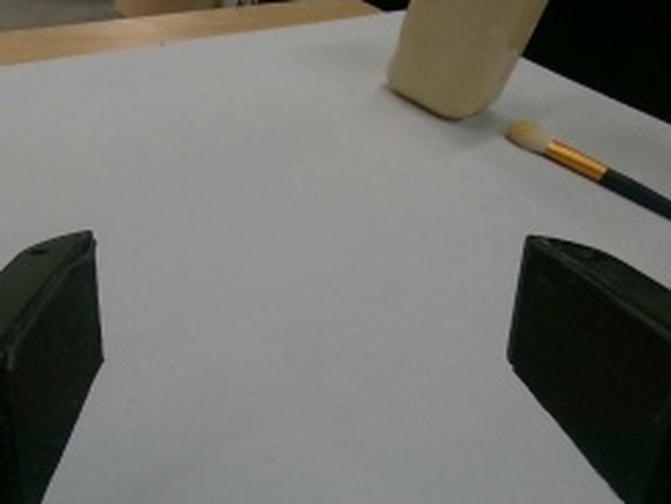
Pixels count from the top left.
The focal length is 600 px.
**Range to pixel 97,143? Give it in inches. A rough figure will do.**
about 14 in

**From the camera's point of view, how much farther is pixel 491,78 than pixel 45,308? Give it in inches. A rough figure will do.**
about 16 in

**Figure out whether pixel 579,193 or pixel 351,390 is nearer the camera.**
pixel 351,390

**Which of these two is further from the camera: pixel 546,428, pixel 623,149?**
pixel 623,149

